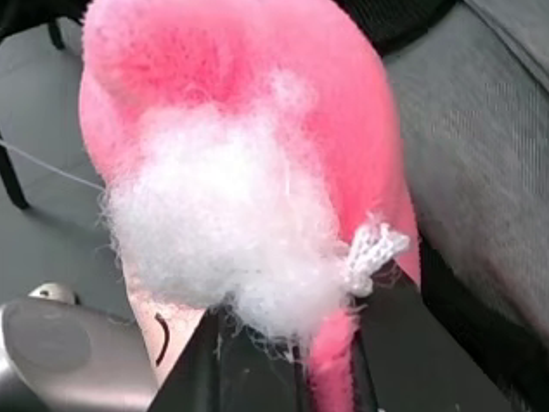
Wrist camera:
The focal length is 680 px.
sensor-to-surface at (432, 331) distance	7.2 cm
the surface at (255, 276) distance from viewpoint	7.3 cm
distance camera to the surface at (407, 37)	19.0 cm
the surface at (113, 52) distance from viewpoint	8.1 cm
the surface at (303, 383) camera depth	6.7 cm
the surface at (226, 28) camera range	8.3 cm
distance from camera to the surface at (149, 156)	8.0 cm
